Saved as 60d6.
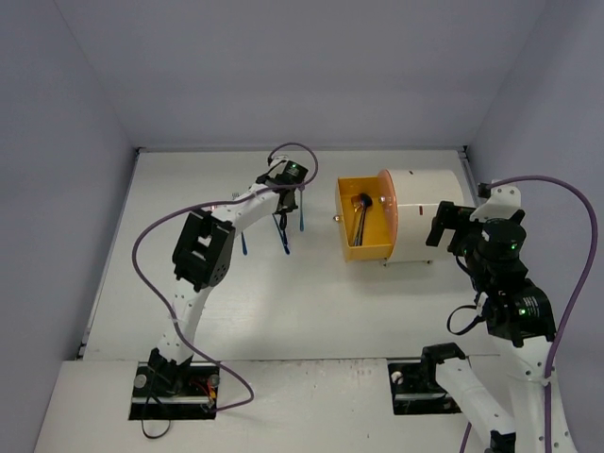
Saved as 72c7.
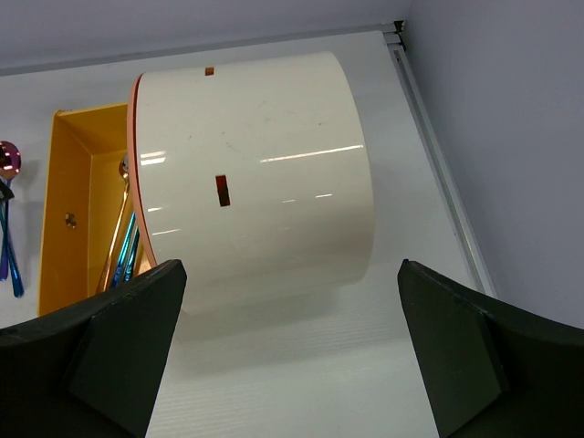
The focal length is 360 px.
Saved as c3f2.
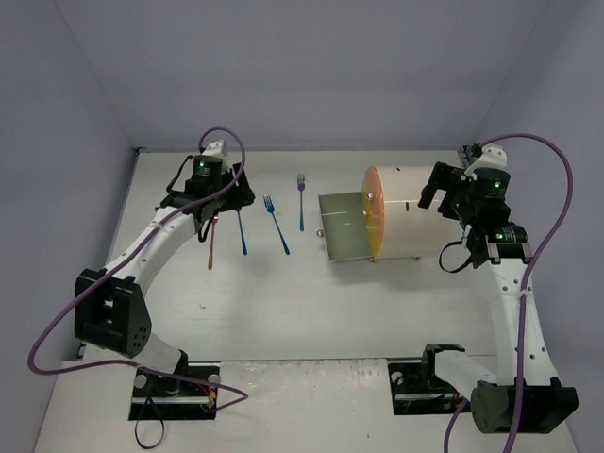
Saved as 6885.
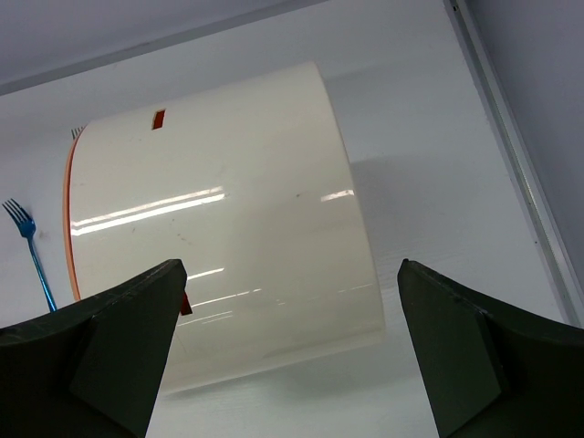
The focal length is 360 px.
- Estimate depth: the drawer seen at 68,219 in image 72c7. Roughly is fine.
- Close to 35cm.
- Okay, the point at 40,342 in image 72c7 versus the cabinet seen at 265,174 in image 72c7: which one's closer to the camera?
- The point at 40,342 in image 72c7, it seems.
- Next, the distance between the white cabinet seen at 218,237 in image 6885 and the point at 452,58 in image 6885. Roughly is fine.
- approx 43cm
